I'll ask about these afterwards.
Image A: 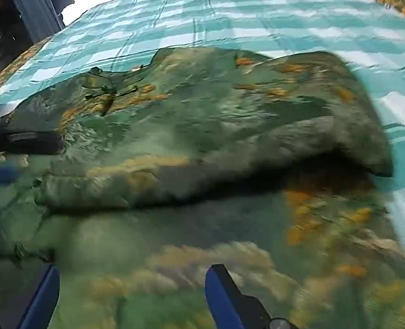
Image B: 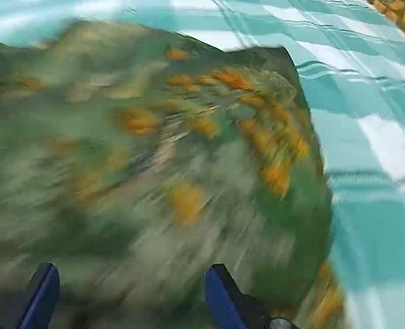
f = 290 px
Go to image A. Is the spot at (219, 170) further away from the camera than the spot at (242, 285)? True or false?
true
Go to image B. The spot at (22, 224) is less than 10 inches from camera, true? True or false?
true
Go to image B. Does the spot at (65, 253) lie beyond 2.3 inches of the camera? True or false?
true
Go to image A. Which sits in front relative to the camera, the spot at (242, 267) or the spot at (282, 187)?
the spot at (242, 267)
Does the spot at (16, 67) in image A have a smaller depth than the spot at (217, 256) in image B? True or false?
false
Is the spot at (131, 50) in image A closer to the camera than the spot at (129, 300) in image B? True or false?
false
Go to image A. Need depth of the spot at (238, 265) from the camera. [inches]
6.5 inches
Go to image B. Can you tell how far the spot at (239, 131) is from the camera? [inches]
7.0 inches
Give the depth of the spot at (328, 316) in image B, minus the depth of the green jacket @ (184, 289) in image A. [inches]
-0.9 inches
